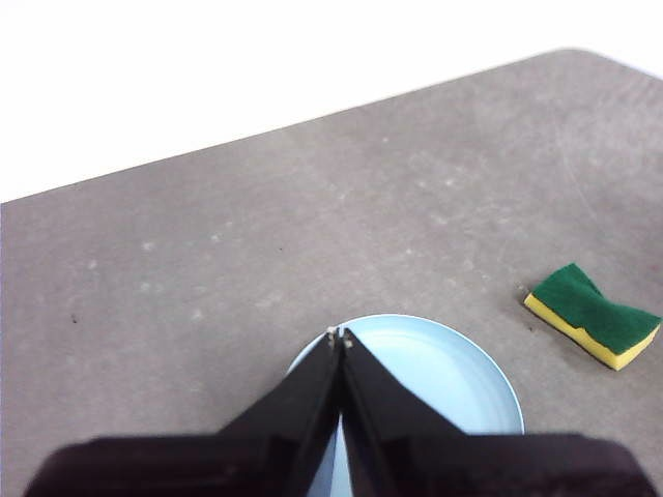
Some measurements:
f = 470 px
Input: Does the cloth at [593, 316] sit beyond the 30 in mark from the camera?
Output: nope
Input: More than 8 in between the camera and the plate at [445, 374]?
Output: yep
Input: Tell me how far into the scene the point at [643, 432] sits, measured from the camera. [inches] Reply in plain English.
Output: The camera's distance to the point at [643, 432] comes out to 15.8 in.
